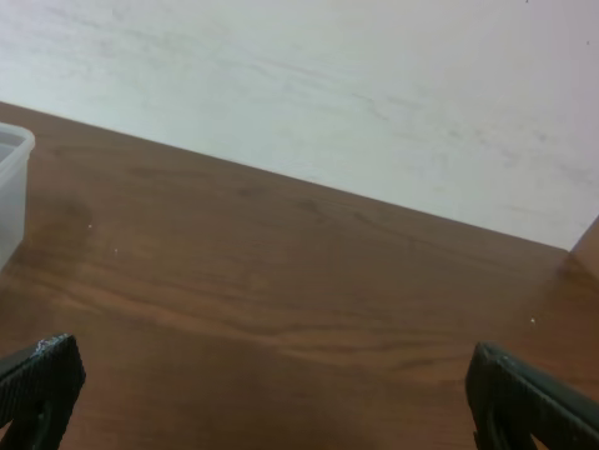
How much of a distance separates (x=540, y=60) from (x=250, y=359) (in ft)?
1.72

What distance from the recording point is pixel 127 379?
0.857 feet

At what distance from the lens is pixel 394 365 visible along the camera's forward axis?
351mm

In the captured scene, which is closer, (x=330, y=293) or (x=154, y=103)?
(x=330, y=293)

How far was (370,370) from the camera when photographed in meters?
0.34

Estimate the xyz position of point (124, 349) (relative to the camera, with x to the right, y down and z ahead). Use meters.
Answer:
(-0.125, 0.089, 0.280)

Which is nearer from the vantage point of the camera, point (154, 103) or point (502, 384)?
point (502, 384)

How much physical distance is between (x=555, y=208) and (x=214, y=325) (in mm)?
578

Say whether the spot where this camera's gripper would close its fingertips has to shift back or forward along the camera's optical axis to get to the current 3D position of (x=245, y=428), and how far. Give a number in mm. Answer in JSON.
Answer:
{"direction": "forward", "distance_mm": 166}

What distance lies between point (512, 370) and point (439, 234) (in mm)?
545

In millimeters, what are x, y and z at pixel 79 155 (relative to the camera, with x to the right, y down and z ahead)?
(-274, -86, 483)

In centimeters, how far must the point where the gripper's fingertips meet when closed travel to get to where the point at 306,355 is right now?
24.5

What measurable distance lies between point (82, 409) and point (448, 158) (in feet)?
1.80

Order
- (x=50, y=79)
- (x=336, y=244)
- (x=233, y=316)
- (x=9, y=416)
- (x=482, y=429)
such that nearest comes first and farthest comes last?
1. (x=9, y=416)
2. (x=482, y=429)
3. (x=233, y=316)
4. (x=336, y=244)
5. (x=50, y=79)

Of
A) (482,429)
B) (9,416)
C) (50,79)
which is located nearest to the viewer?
(9,416)

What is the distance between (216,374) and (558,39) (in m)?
0.57

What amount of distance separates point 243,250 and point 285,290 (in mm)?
67

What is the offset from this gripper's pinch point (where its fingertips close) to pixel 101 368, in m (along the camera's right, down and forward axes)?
(-0.125, 0.062, 0.167)

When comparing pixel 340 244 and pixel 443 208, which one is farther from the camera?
pixel 443 208

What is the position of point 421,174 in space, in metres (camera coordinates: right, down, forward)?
(0.180, -0.075, 0.618)

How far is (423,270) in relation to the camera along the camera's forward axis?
501 mm

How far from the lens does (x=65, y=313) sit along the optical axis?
0.29 meters

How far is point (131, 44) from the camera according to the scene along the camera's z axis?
51.0 cm

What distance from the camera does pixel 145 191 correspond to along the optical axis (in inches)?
18.14

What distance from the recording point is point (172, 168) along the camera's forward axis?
527 millimetres

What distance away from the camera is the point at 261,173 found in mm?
597

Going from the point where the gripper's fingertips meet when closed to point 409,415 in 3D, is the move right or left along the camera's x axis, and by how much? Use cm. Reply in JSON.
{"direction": "right", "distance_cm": 9.0}
